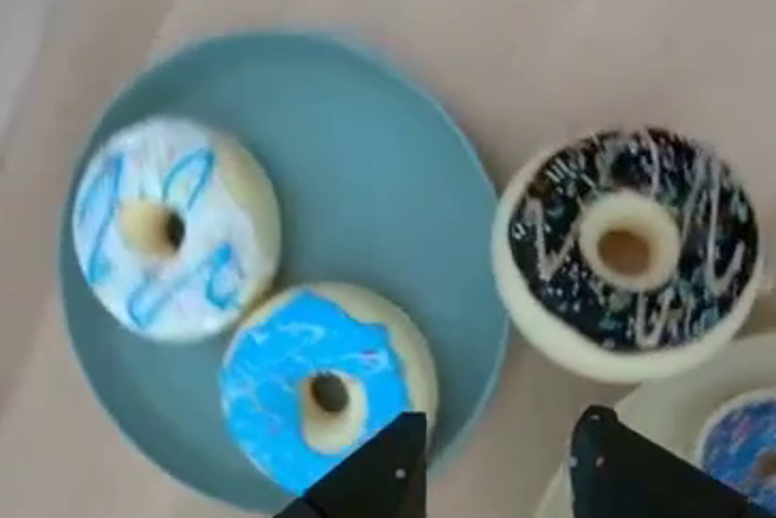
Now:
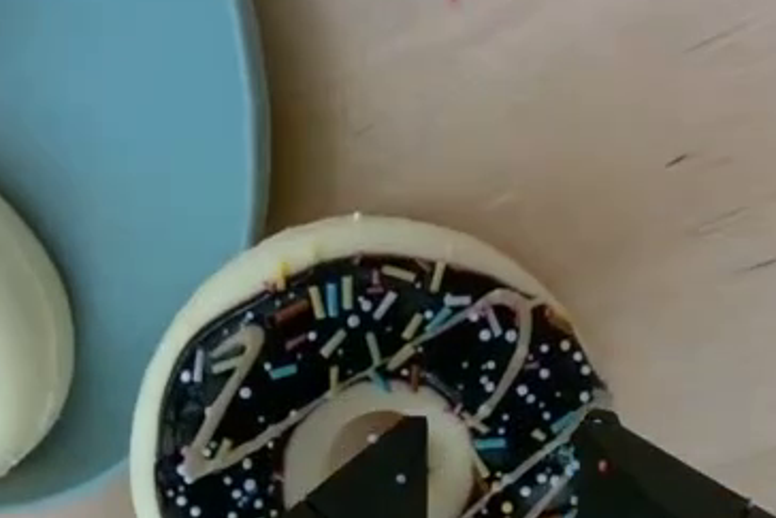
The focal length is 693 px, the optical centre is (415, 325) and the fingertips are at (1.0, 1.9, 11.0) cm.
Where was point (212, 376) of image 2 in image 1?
[529, 231]
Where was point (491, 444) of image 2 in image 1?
[669, 196]
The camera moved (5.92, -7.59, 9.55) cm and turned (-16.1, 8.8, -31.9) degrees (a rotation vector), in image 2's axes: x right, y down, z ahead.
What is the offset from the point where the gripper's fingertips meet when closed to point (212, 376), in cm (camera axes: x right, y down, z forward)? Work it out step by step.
Match in image 1: (529, 231)
Lens distortion: small
Corrected for the turn = (529, 231) rotated by (16.1, -8.8, 31.9) degrees = (519, 85)
Disparity in x = 519 − 212 = 307 px
Pixels from centre = 519 − 415 = 104 px
Depth = (focal length × move right − pixels from centre × move ahead) ÷ disparity = (693 × 5.92 − 104 × 9.55) ÷ 307 = (4102.56 − 993.2) ÷ 307 = 3109.36 ÷ 307 = 10.1 cm
Right of the camera = (x − centre x) × depth ÷ focal length = (212 − 415) × 10.1 ÷ 693 = -3.0 cm
Down from the camera = (y − centre y) × depth ÷ focal length = (376 − 325) × 10.1 ÷ 693 = 0.7 cm
Offset = (right, down, depth) − fingertips = (-3.0, 0.7, 10.1) − (1.0, 1.9, 11.0) = (-4.0, -1.2, -0.9) cm
Would closing now pinch that exact spot? maybe
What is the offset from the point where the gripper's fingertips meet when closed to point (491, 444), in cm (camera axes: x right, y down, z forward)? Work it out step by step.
Match in image 1: (669, 196)
Lens distortion: small
Corrected for the turn = (669, 196) rotated by (16.1, -8.8, 31.9) degrees = (653, 135)
Disparity in y = 135 − 444 = -309 px
Pixels from centre = 135 − 325 = -190 px
Depth = (focal length × move down − pixels from centre × move ahead) ÷ disparity = (693 × (-7.59) − (-190) × 9.55) ÷ (-309) = (-5259.87 − (-1814.5)) ÷ (-309) = -3445.37 ÷ (-309) = 11.2 cm
Right of the camera = (x − centre x) × depth ÷ focal length = (491 − 415) × 11.2 ÷ 693 = 1.2 cm
Down from the camera = (y − centre y) × depth ÷ focal length = (444 − 325) × 11.2 ÷ 693 = 1.9 cm
Offset = (right, down, depth) − fingertips = (1.2, 1.9, 11.2) − (1.0, 1.9, 11.0) = (0.2, 0.0, 0.2) cm
Would closing now pinch that exact spot? yes
